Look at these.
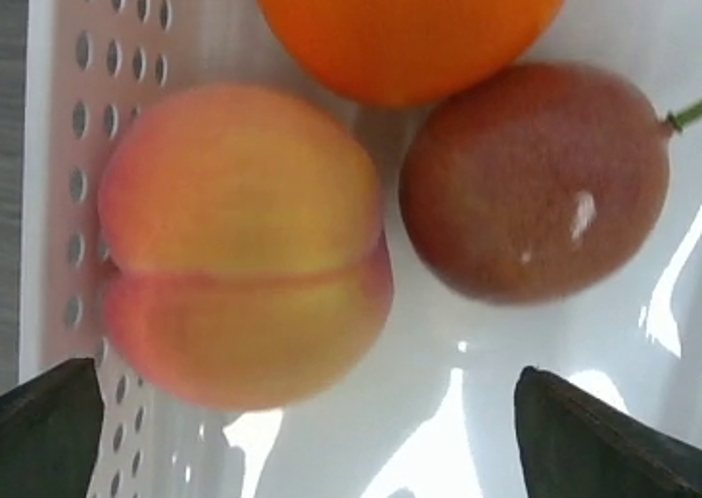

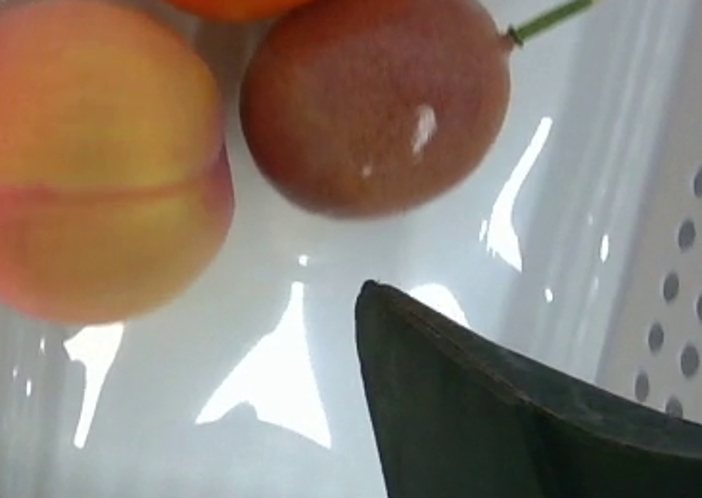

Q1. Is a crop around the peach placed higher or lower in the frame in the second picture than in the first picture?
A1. higher

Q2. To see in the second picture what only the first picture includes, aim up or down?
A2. up

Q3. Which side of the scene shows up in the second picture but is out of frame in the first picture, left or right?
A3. right

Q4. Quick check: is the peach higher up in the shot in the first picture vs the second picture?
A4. no

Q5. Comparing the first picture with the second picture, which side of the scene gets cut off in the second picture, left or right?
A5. left

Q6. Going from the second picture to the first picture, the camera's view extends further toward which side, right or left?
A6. left

